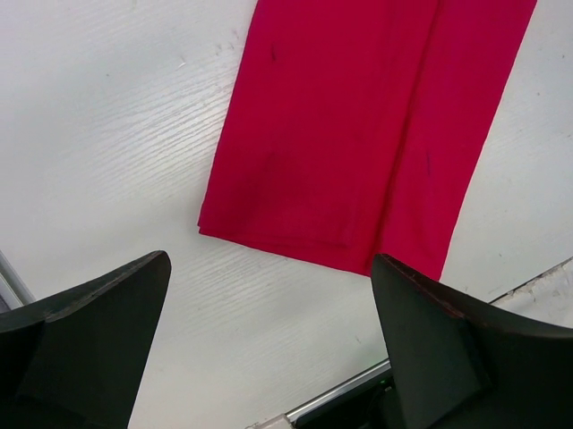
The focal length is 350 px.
Prompt: How far does the hand need to go straight ahead to be even with the red cloth located at [364, 102] (millimetres)? No need to be exact. Leave out the unit.
Response: 182

Prompt: What's the horizontal offset of the red cloth located at [364, 102] from the tool tip in this view (millimetres)? No need to be exact. Leave out the unit. Count left as positive.
Response: -73

